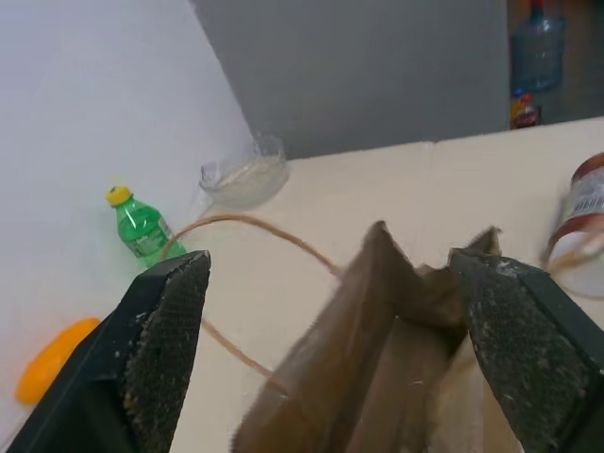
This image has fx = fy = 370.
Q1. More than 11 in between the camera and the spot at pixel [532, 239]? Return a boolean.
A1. true

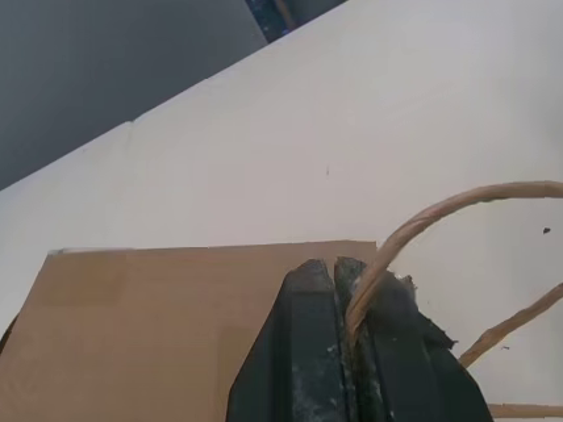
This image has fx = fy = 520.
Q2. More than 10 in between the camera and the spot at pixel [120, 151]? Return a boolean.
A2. true

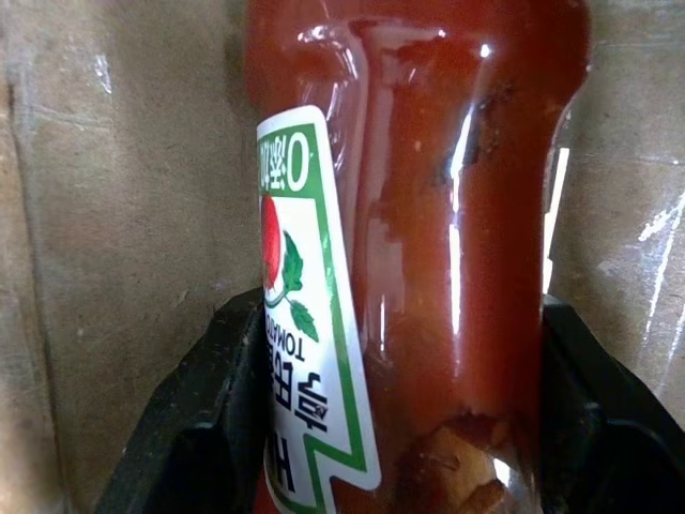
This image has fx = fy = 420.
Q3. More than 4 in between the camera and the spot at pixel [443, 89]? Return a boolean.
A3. false

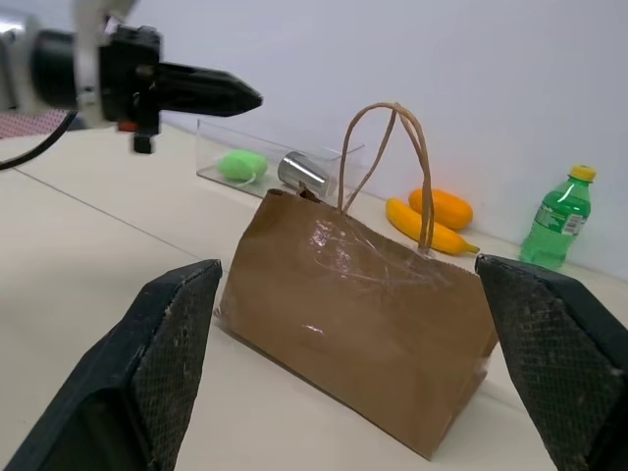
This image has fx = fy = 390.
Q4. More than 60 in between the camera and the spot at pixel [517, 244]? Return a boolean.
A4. false

